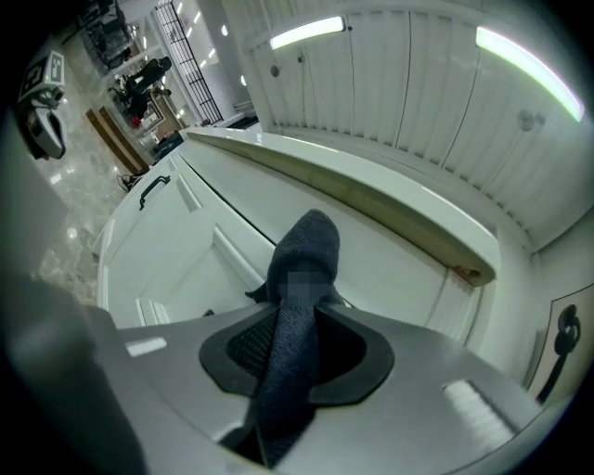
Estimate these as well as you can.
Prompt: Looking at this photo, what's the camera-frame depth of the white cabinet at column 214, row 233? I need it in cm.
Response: 16.3 centimeters

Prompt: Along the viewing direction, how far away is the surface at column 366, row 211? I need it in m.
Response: 0.144 meters

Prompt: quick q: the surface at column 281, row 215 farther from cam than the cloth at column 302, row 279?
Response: Yes

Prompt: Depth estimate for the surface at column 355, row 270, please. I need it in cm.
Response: 11.9 centimeters

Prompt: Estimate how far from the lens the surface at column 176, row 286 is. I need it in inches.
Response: 5.4 inches

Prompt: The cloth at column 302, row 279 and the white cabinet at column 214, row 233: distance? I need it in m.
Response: 0.133 meters

